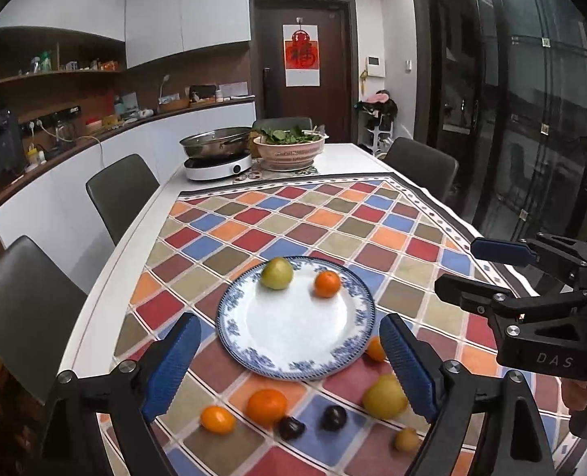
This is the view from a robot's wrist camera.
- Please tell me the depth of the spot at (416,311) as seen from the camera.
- Looks like 13.0 in.
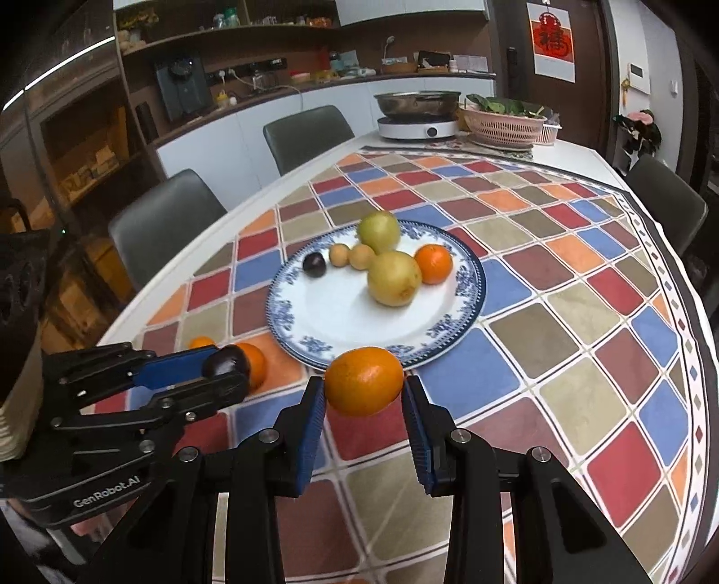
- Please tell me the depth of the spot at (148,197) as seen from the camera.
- Looks like 25.0 in.
